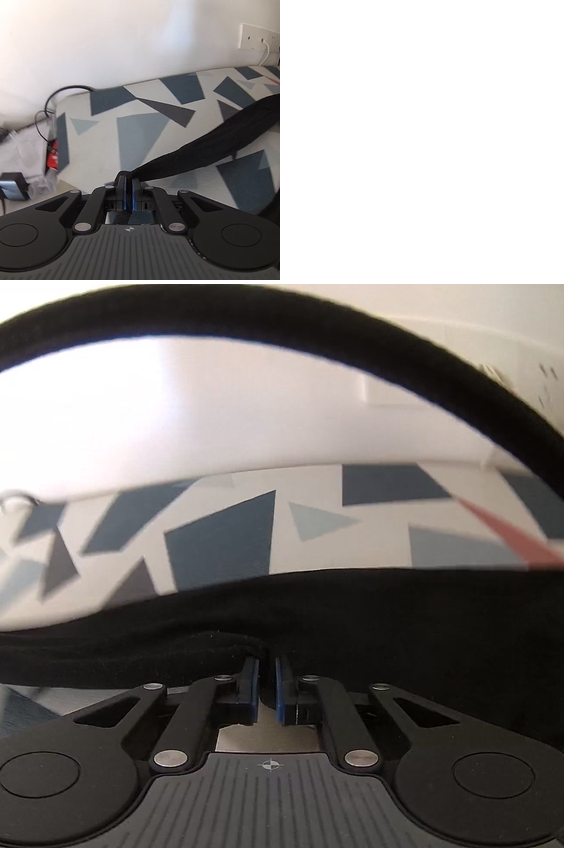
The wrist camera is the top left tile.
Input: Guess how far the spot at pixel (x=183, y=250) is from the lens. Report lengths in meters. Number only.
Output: 0.049
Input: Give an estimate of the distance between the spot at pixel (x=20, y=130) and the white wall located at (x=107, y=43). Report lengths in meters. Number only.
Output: 0.336
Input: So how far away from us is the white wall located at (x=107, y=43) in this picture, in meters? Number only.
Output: 0.314
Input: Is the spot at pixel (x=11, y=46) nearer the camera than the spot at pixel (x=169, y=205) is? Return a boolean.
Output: False
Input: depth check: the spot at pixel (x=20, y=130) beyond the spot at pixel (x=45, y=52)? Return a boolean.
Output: True
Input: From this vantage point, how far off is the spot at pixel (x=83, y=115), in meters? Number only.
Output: 0.352
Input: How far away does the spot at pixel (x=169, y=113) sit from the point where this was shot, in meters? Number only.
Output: 0.328
